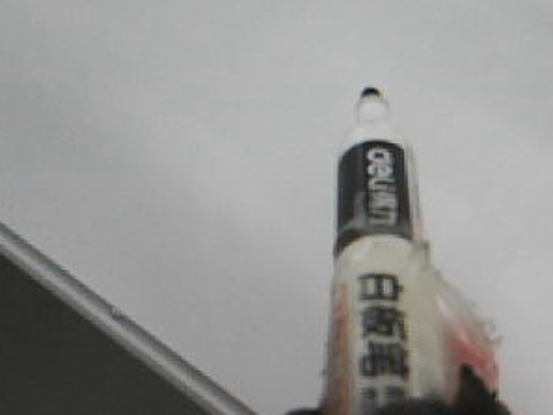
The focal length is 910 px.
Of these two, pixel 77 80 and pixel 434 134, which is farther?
pixel 77 80

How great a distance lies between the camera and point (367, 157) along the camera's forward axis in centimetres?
16.5

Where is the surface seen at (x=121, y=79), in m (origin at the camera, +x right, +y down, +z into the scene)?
(-0.067, -0.056, 0.415)

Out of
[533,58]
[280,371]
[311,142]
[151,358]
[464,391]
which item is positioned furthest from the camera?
[151,358]

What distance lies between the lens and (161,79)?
1.311 feet

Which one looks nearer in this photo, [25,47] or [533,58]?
[533,58]

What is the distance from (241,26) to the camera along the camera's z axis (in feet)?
1.182

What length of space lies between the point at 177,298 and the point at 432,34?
19.2 cm

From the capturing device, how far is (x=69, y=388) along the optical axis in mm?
1057

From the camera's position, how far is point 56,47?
43.6 cm

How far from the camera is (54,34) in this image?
43.4 cm

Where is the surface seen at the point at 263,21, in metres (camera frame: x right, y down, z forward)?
(-0.005, -0.071, 0.353)

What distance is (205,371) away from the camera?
438mm

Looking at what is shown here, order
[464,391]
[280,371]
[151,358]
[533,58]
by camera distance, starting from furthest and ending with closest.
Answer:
[151,358], [280,371], [533,58], [464,391]

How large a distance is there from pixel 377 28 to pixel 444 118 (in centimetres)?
4.0

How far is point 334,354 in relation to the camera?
118 mm

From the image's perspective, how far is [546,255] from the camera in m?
0.299

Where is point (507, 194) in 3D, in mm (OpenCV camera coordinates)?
(78, -5, 302)

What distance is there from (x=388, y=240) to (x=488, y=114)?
18.4 centimetres

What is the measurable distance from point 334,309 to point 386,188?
32 millimetres

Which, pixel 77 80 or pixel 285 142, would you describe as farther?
pixel 77 80

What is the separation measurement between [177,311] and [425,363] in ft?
1.102

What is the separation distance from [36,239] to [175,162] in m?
0.119
